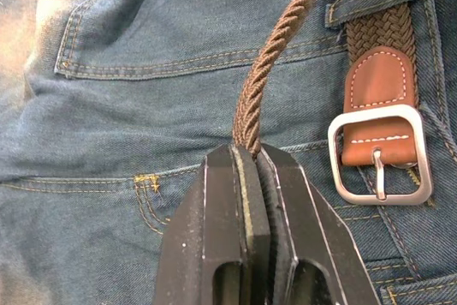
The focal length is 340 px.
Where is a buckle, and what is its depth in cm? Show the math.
Location: (405, 111)
Edges: (371, 108), (386, 204)
Apparent span = sqrt((386 - 371)^2 + (204 - 108)^2) = 97 px
Actual span ≈ 4.1 cm
Depth = focal length * actual span / apparent span = 340 * 4.1 / 97 = 14.4 cm
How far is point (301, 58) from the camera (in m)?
0.19
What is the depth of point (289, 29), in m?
0.12
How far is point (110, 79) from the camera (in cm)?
25.0
